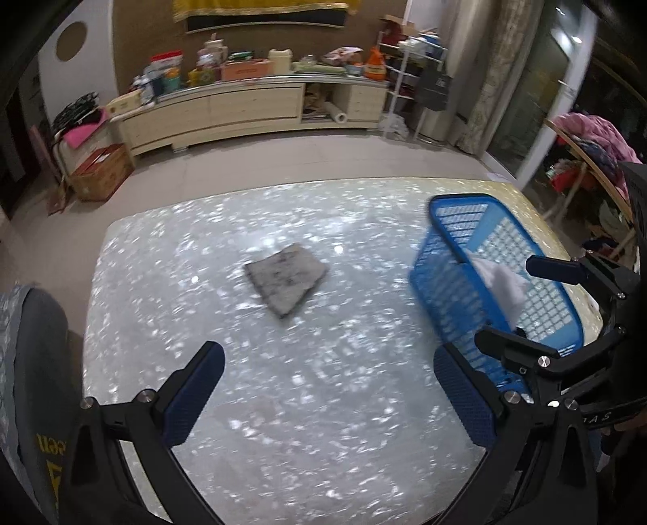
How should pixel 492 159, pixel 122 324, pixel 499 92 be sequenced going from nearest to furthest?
pixel 122 324
pixel 499 92
pixel 492 159

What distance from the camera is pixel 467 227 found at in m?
0.337

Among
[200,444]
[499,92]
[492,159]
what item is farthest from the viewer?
[492,159]

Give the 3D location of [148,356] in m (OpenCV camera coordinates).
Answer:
(-0.226, 0.110, 0.240)

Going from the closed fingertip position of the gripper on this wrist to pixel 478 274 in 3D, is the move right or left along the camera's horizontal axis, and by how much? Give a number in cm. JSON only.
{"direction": "right", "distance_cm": 14.9}

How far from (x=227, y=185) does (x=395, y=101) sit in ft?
4.126

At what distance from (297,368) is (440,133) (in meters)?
2.112

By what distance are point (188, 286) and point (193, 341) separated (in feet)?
0.267

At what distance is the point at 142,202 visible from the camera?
0.958 metres

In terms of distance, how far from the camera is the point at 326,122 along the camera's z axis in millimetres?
1436

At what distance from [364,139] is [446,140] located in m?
0.888

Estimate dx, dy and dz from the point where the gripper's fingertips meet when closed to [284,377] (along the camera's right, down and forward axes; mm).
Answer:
(-48, 88, 130)

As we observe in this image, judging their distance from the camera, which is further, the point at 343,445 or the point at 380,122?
the point at 380,122

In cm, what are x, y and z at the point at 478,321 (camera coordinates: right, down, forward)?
(15.8, 5.3, 21.8)

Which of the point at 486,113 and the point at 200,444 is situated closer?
the point at 200,444

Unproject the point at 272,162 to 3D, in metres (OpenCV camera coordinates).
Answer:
(-0.293, -0.580, 1.217)

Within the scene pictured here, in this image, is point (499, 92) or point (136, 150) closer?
point (136, 150)

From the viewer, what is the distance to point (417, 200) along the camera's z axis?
1.574 feet

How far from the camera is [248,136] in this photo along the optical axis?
1.362 m

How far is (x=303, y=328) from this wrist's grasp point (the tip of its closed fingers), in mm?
174

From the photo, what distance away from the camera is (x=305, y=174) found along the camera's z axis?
1192 millimetres

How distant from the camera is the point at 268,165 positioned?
119.5 cm

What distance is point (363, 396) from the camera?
258mm

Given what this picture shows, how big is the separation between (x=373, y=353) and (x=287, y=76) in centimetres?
146.1

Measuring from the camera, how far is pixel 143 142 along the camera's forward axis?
1023mm

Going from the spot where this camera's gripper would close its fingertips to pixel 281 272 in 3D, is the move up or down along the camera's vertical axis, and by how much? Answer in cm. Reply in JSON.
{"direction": "up", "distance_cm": 3.2}

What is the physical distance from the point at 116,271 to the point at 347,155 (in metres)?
1.341
